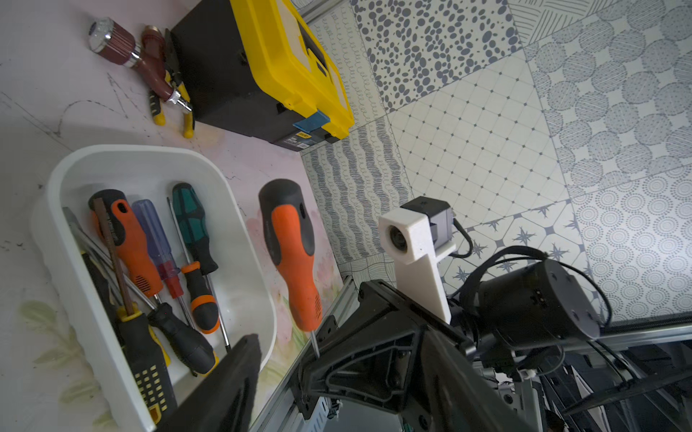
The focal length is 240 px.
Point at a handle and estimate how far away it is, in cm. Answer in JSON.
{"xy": [289, 236], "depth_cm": 11.9}
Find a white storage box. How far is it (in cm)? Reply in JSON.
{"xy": [142, 170], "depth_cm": 25.8}
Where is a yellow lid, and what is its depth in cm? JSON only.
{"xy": [296, 75], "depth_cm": 34.6}
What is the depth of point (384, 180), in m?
0.726
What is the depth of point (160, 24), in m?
0.374
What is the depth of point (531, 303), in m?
0.189
